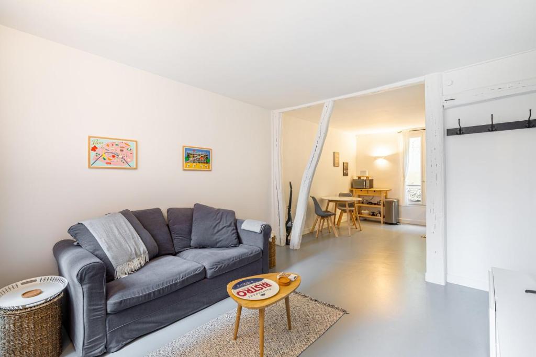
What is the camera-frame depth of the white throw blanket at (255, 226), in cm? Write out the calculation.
Edge pixels: (240, 228), (267, 223)
True span across the line of sight ≈ 31.6 cm
Span in pixels = √((267 − 240)² + (228 − 223)²) = 27 px
Focal length ≈ 250 px
Distance from the camera = focal length × true span / span in pixels = 250 × 31.6 / 27 = 292.6 cm
